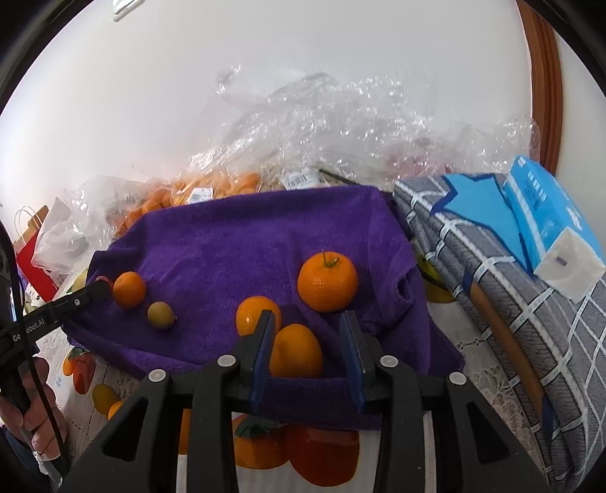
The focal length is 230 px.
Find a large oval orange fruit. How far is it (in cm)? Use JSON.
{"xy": [327, 281], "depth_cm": 15.0}
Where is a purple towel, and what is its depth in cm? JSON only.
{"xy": [205, 257], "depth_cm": 23.7}
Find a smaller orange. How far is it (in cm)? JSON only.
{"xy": [129, 288], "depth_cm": 18.1}
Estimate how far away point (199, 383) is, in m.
0.060
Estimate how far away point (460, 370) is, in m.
0.111
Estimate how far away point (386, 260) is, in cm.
16.4
